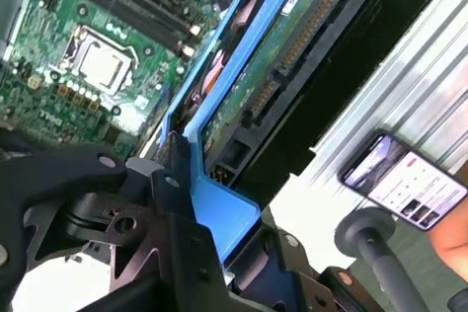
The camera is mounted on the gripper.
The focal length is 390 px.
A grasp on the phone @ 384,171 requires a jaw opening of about 78 millimeters.
